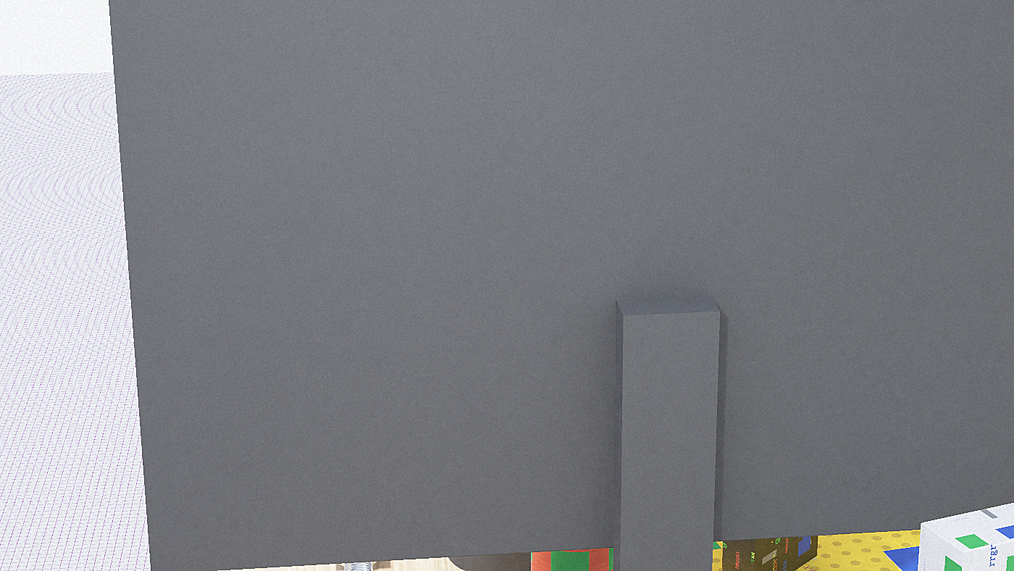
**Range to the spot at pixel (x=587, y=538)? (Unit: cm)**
119.6

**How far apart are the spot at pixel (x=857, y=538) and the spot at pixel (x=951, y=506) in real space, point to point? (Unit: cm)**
26.9

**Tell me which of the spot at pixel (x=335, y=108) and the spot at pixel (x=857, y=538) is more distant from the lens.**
spot at pixel (x=857, y=538)

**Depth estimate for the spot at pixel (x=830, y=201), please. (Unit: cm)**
114.3

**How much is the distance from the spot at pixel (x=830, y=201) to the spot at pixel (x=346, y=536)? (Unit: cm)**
34.2

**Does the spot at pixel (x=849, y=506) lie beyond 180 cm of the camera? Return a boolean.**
false

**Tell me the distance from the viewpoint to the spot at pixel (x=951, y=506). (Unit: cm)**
121.7

